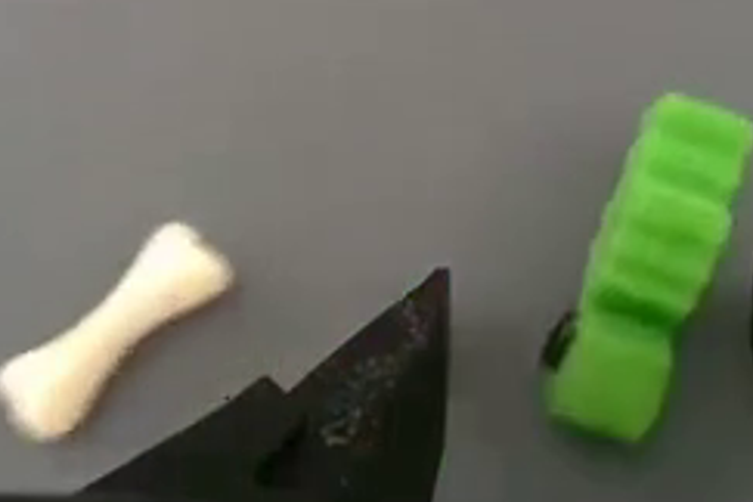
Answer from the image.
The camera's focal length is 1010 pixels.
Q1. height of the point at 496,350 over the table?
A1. About 0.0 centimetres.

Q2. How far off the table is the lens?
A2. About 11.1 centimetres.

